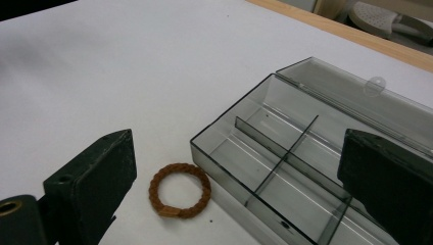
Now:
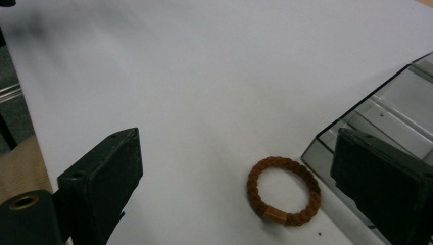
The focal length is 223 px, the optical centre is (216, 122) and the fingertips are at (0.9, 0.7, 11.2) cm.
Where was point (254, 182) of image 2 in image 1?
[153, 189]
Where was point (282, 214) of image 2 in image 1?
[177, 211]
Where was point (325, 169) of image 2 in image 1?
[210, 168]
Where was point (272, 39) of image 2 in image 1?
[178, 61]
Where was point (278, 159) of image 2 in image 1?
[175, 165]
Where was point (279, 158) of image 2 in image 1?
[176, 164]
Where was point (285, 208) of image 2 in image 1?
[182, 205]
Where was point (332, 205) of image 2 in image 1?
[221, 196]
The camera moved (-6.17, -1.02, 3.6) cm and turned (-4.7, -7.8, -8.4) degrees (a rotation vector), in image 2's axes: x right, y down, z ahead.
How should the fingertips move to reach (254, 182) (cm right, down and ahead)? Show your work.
In image 1: (153, 189)
Lens distortion: small
Without the rotation = (153, 189) rotated by (4.7, 7.8, 8.4) degrees = (178, 161)
Shift in x = 178 - 254 = -76 px
Pixels from centre = 178 - 216 = -38 px
Depth = (focal length * move right - pixels from centre * move ahead) / shift = (223 * (-6.17) - (-38) * 3.6) / (-76) = (-1375.91 - (-136.8)) / (-76) = -1239.11 / (-76) = 16.3 cm
Right of the camera = (x - centre x) * depth / focal length = (254 - 216) * 16.3 / 223 = 2.8 cm
Down from the camera = (y - centre y) * depth / focal length = (182 - 122) * 16.3 / 223 = 4.4 cm
From the fingertips = (right, down, depth) - fingertips = (2.8, 4.4, 16.3) - (0.9, 0.7, 11.2) = (1.9, 3.7, 5.1) cm
Would the fingertips close on that exact spot? no
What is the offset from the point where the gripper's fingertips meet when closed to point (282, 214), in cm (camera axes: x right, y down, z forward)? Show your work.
In image 1: (177, 211)
Lens distortion: small
Without the rotation = (177, 211) rotated by (4.7, 7.8, 8.4) degrees = (198, 185)
Shift in x = 198 - 282 = -84 px
Pixels from centre = 198 - 216 = -18 px
Depth = (focal length * move right - pixels from centre * move ahead) / shift = (223 * (-6.17) - (-18) * 3.6) / (-84) = (-1375.91 - (-64.8)) / (-84) = -1311.11 / (-84) = 15.6 cm
Right of the camera = (x - centre x) * depth / focal length = (282 - 216) * 15.6 / 223 = 4.6 cm
Down from the camera = (y - centre y) * depth / focal length = (214 - 122) * 15.6 / 223 = 6.4 cm
From the fingertips = (right, down, depth) - fingertips = (4.6, 6.4, 15.6) - (0.9, 0.7, 11.2) = (3.7, 5.7, 4.4) cm
Would the fingertips close on that exact spot? no
